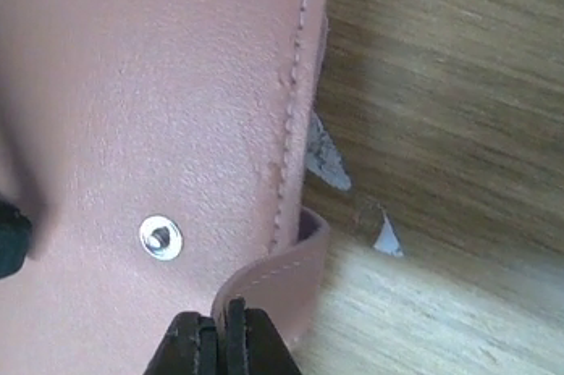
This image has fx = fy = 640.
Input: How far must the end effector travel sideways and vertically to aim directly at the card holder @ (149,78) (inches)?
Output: left 0.5; up 1.1
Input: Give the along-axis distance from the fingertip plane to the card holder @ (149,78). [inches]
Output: 1.5
